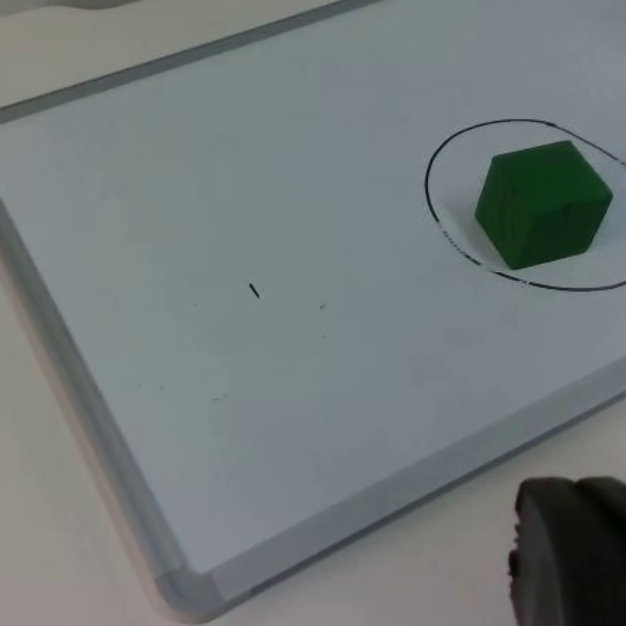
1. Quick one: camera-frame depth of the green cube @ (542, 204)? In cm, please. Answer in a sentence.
The green cube @ (542, 204) has a depth from the camera of 48.2 cm.
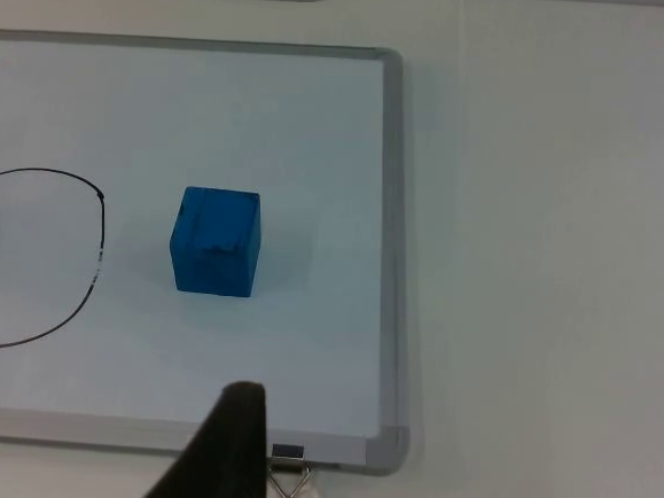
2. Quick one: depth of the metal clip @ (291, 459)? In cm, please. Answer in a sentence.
The metal clip @ (291, 459) has a depth from the camera of 38.4 cm.
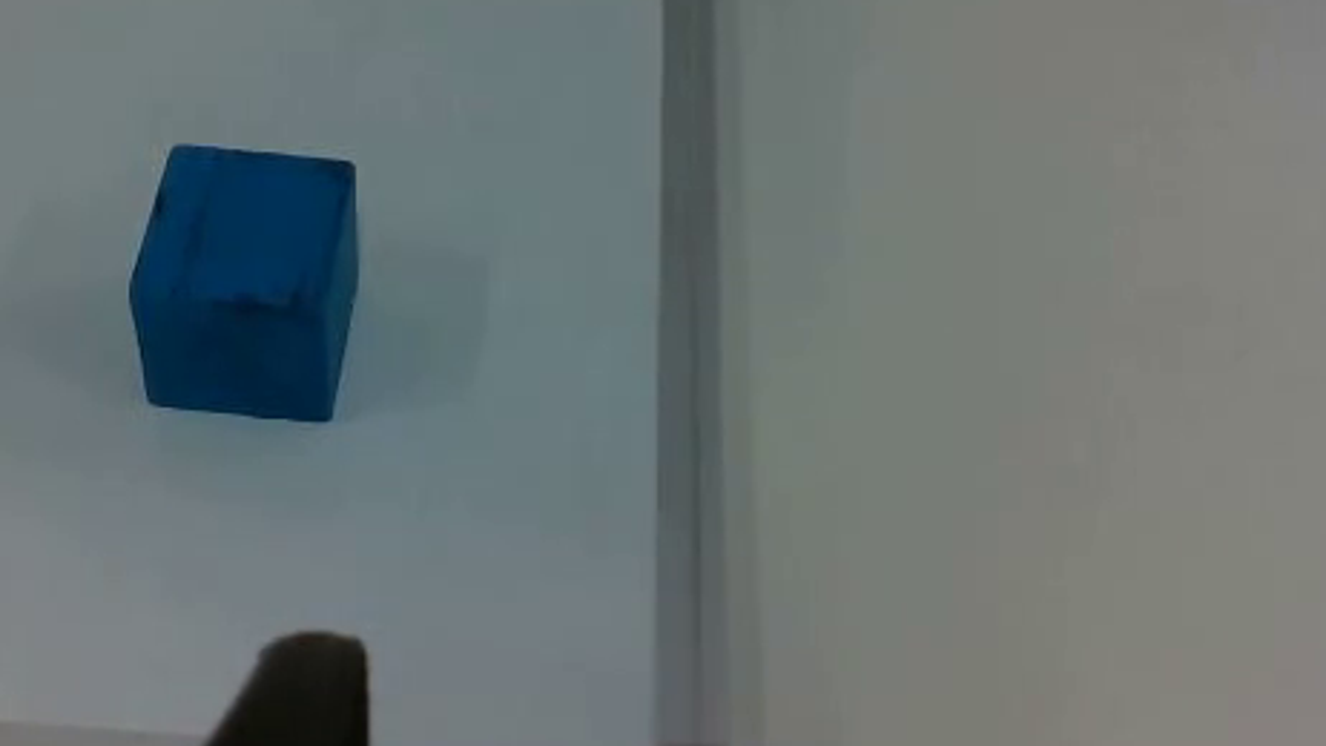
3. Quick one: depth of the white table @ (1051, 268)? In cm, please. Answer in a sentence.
The white table @ (1051, 268) has a depth from the camera of 50.0 cm.
